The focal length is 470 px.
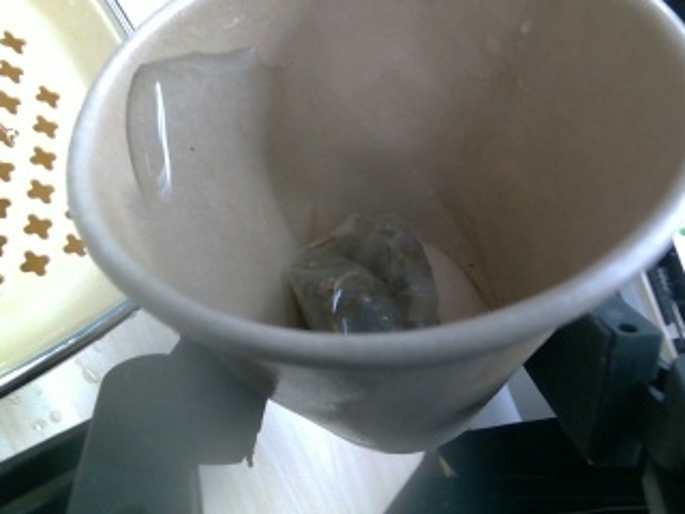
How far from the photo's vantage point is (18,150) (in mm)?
138

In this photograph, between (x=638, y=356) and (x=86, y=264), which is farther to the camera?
(x=86, y=264)

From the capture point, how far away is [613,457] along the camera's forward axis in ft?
0.248

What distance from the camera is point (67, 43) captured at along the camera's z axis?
0.510 feet

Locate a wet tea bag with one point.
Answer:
[364,279]

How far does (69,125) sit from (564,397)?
16.1 centimetres

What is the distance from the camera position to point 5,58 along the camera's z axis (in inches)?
5.65

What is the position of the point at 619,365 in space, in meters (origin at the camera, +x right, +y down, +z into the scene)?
(0.043, 0.017, 0.071)

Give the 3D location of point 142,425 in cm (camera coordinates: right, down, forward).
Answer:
(-2.5, 2.1, 5.9)

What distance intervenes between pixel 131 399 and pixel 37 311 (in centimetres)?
8.3

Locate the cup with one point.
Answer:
(504, 138)

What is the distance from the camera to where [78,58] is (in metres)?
0.157

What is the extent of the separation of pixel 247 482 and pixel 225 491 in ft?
0.052

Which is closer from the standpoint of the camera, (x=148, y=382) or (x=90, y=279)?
(x=148, y=382)

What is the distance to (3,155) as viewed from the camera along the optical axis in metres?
0.135

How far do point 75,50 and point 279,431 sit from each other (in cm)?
24.0

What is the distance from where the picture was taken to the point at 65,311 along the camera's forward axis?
0.128 m

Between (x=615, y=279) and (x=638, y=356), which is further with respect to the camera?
(x=638, y=356)

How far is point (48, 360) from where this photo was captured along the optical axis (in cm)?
10.3
